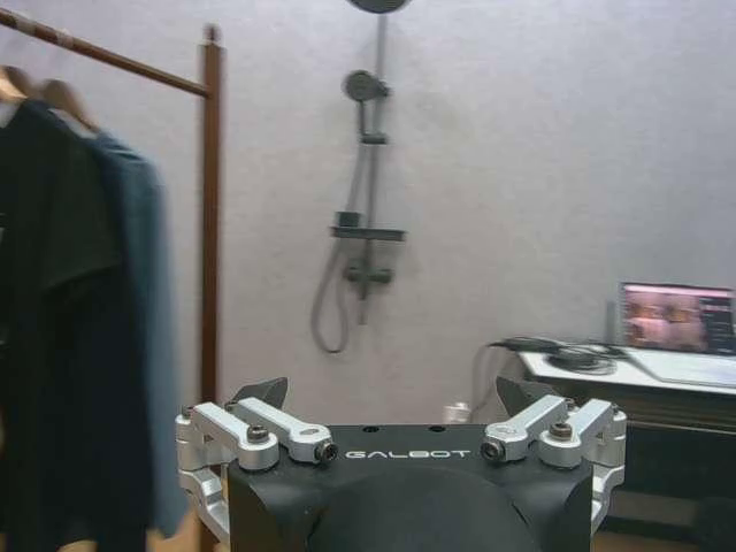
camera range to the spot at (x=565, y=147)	1.44 m
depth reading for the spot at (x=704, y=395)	1.02 m
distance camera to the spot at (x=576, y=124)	1.43 m
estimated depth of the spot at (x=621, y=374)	1.13 m
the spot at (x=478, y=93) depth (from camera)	1.47 m
